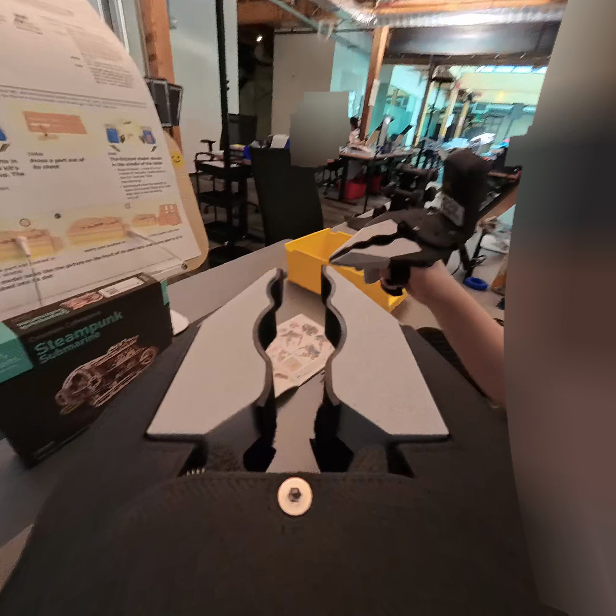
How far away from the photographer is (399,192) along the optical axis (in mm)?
1199

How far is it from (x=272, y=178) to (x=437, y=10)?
5.682 meters

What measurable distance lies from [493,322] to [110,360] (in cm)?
51.6

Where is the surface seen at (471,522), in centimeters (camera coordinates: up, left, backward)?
(-3.5, -2.7, -4.9)

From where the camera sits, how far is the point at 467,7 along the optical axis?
13.836 feet

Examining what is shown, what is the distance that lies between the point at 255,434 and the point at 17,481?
0.420 meters

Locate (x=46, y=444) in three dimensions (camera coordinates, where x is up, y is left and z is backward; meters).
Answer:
(-0.154, 0.299, -0.333)

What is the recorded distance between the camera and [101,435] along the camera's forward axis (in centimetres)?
6.5

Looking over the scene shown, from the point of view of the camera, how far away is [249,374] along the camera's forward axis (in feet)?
0.258

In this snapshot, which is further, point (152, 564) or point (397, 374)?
point (397, 374)

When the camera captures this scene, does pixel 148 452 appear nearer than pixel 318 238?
Yes

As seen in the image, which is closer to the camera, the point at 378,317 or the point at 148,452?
the point at 148,452

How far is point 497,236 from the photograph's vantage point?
53.09 inches

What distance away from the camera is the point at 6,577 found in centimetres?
25.8

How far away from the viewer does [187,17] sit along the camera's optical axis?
399.8cm

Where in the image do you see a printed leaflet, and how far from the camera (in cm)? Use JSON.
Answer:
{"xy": [301, 351], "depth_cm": 54.4}

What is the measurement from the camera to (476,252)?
1217mm

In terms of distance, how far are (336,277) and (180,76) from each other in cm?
572.5
